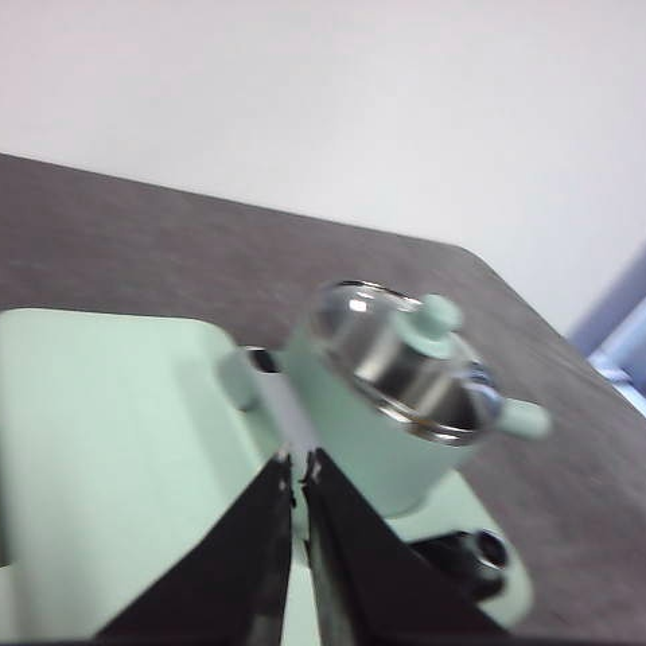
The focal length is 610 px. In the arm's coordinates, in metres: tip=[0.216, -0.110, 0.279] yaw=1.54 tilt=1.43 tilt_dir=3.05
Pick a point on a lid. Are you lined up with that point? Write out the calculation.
Lid: pixel (392, 343)
Spot straight below the gripper: below the image
Gap right in the image ≈ 0.109 m
Gap up in the image ≈ 0.263 m
Image right, in the arm's axes = (cos(yaw), sin(yaw)) = (cos(1.54), sin(1.54)) = (0.031, 1.000)
Image up, in the arm's axes = (-sin(yaw), cos(yaw)) = (-1.000, 0.031)
Move = gap right · image right + gap up · image up = 0.109 · (0.031, 1.000) + 0.263 · (-1.000, 0.031) = (-0.260, 0.117) m
Goal = tip + move = (0.216, -0.110) + (-0.260, 0.117) = (-0.044, 0.007) m
Length of the move = √((-0.260)² + 0.117²) = 0.285 m
Lined up (within 0.02 m)? 0.285 ≥ 0.02, so no
